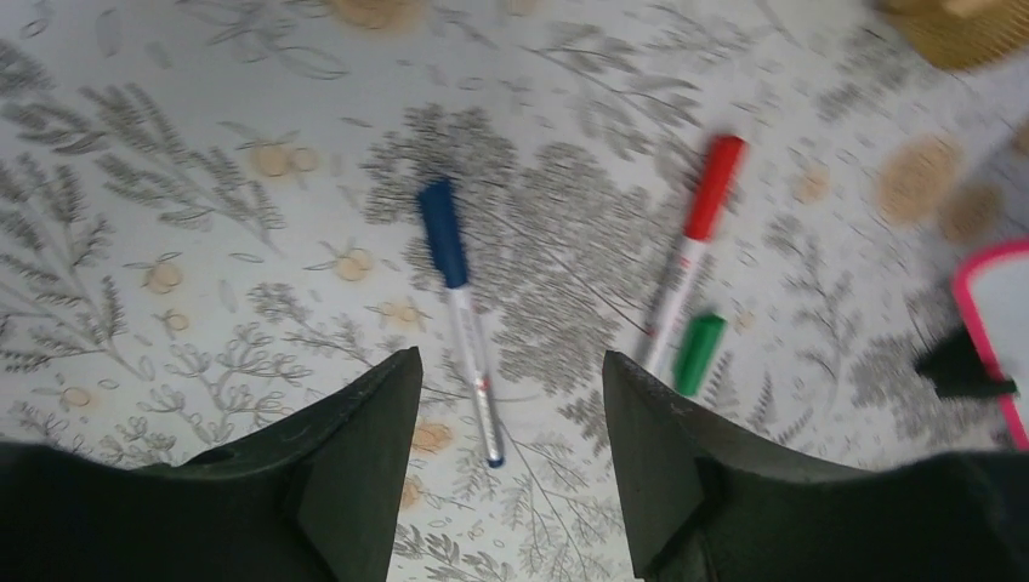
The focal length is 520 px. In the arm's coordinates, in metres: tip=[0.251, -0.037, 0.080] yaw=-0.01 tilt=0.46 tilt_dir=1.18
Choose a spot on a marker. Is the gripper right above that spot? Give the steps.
Marker: pixel (437, 194)
Spot straight below the gripper: (479, 267)
Gap right in the picture ≈ -0.015 m
Gap up in the picture ≈ 0.034 m
Picture right, in the arm's axes = (cos(yaw), sin(yaw)) = (cos(-0.01), sin(-0.01)) = (1.000, -0.010)
Picture up, in the arm's axes = (-sin(yaw), cos(yaw)) = (0.010, 1.000)
Move = gap right × picture right + gap up × picture up = -0.015 × (1.000, -0.010) + 0.034 × (0.010, 1.000) = (-0.015, 0.034) m
Goal = tip + move = (0.251, -0.037) + (-0.015, 0.034) = (0.236, -0.003) m
Distance to move = √((-0.015)² + 0.034²) = 0.037 m
Lined up (within 0.02 m)? 0.037 ≥ 0.02, so no
